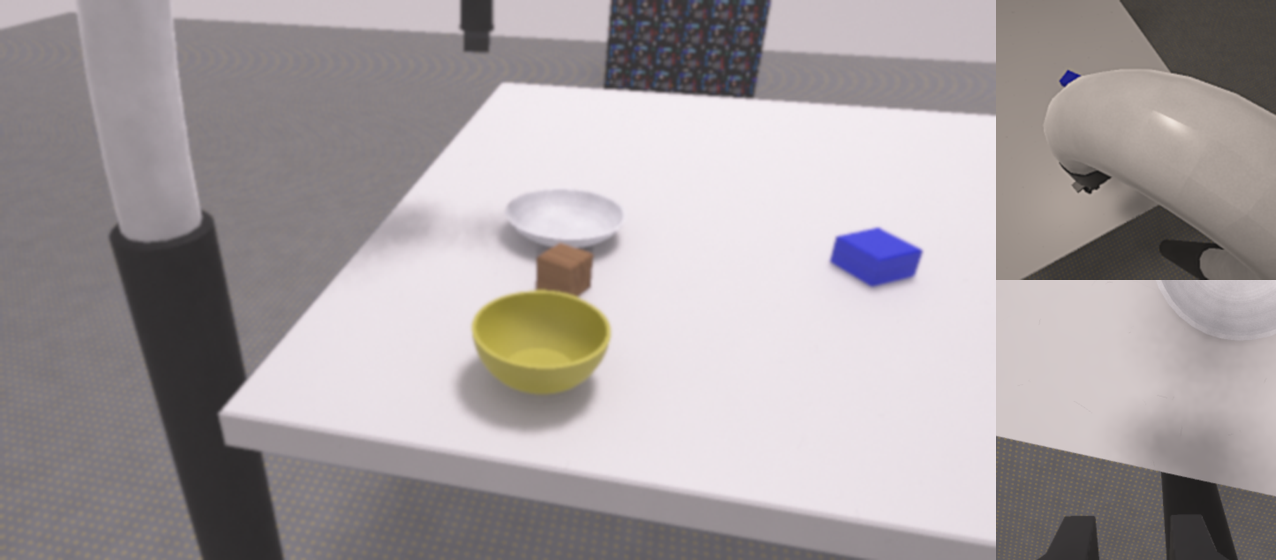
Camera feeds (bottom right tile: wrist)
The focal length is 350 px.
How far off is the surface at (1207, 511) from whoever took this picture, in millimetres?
468 mm
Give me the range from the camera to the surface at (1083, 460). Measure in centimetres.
117.6 cm
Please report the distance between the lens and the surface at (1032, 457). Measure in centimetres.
117.6 cm
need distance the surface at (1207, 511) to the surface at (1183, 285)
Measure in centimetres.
33.5 cm
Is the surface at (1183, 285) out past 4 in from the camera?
Yes
